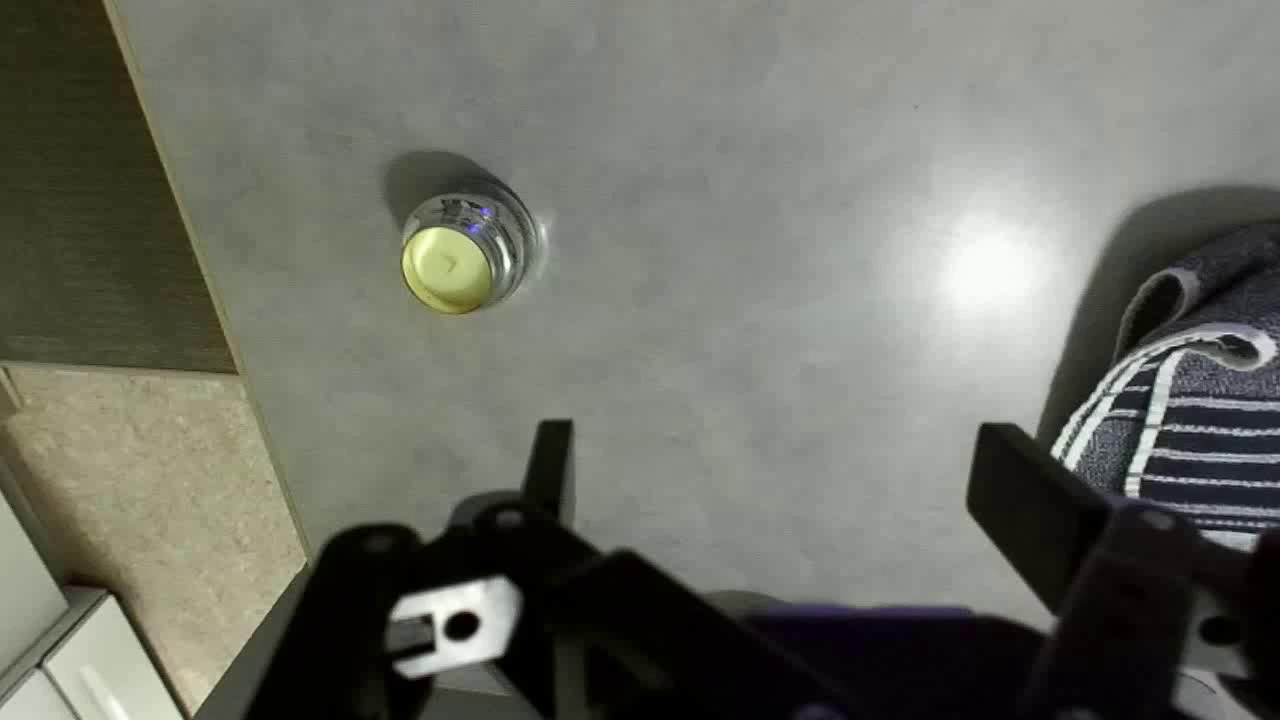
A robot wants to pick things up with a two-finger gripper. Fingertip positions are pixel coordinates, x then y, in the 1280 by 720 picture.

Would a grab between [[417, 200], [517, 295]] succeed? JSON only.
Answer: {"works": true}

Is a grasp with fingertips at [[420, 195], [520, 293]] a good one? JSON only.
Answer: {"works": true}

